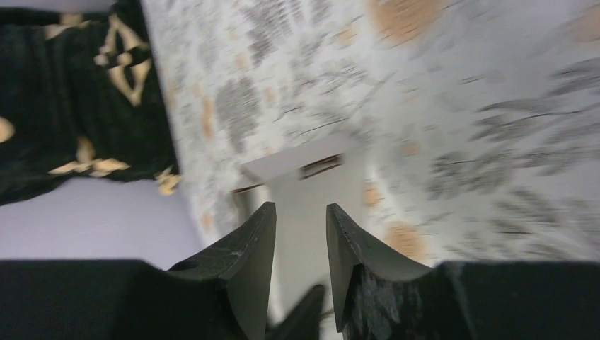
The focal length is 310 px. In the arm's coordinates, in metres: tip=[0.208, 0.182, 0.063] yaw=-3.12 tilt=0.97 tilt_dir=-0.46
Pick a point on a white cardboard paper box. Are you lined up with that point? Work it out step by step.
White cardboard paper box: pixel (309, 176)
Where the gripper would land if lowered vertically: (389, 171)
Gap right in the picture ≈ -0.017 m
Gap up in the picture ≈ 0.005 m
Picture right, in the arm's axes = (cos(yaw), sin(yaw)) = (cos(-3.12), sin(-3.12)) = (-1.000, -0.022)
Picture up, in the arm's axes = (-sin(yaw), cos(yaw)) = (0.022, -1.000)
Move = gap right × picture right + gap up × picture up = -0.017 × (-1.000, -0.022) + 0.005 × (0.022, -1.000) = (0.017, -0.005) m
Goal = tip + move = (0.208, 0.182) + (0.017, -0.005) = (0.225, 0.177) m
Distance to move = √(0.017² + (-0.005)²) = 0.018 m
Lined up (within 0.02 m)? 0.018 < 0.02, so yes
